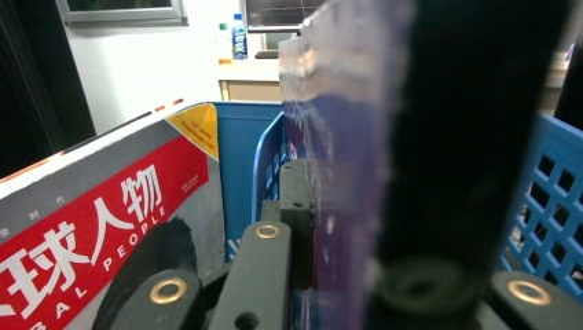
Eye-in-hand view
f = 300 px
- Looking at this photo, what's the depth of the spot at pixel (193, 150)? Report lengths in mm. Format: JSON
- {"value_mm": 221}
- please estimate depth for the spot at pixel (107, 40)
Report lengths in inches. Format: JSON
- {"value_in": 53.9}
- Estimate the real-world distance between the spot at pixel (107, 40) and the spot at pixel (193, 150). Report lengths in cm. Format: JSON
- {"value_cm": 149.3}
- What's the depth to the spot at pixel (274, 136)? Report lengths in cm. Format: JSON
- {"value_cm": 18.1}
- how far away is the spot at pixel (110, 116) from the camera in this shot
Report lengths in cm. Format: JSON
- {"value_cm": 152.7}
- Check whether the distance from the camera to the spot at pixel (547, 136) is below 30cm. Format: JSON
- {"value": true}
